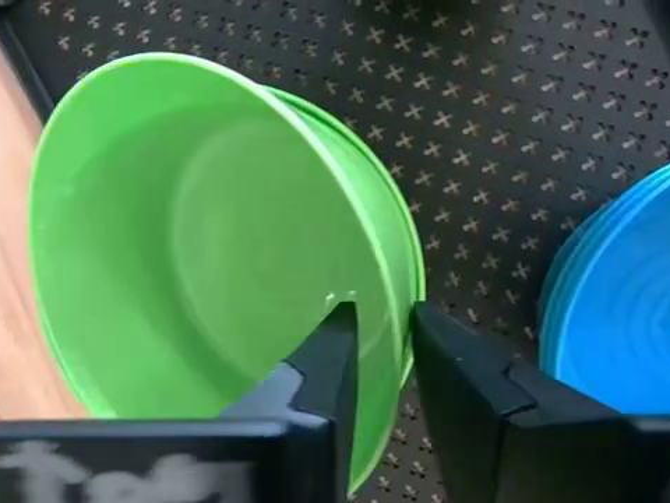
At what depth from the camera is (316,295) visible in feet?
0.523

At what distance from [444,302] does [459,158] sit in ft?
0.181

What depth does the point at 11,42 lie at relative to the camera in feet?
0.627

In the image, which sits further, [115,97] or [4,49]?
[4,49]

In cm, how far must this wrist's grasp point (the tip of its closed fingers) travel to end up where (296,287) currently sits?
6.0

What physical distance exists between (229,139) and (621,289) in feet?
0.459

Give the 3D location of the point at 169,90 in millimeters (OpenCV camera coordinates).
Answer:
(-46, -45, 127)

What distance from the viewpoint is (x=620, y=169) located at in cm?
16.0

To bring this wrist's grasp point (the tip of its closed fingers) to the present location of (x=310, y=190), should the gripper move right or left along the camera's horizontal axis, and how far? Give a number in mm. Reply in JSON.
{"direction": "left", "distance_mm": 22}

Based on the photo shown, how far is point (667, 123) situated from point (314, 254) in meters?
0.134

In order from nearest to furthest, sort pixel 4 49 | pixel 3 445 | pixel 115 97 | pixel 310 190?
1. pixel 3 445
2. pixel 115 97
3. pixel 310 190
4. pixel 4 49

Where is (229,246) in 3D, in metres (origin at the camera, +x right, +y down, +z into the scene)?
(-0.037, -0.002, 0.164)

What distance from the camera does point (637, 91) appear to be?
0.512 feet

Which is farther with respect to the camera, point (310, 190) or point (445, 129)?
point (445, 129)

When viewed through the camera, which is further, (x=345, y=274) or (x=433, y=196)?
(x=433, y=196)

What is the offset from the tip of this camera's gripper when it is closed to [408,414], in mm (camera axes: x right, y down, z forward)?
(15, 48, 74)

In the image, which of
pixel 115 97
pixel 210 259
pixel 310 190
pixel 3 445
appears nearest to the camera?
pixel 3 445

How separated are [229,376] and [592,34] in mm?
180

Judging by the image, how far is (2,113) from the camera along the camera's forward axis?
0.200 meters

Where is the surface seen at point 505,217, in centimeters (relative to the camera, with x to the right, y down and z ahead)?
(6.4, -1.3, 16.8)

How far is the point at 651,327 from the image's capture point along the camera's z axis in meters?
0.153

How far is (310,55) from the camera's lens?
17.4 cm

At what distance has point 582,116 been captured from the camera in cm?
16.0

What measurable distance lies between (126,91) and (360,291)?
8.9 centimetres

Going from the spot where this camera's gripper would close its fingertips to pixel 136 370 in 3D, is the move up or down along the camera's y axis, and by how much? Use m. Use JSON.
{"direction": "down", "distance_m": 0.023}

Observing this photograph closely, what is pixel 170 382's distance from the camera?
0.532ft

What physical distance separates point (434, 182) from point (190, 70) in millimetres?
94
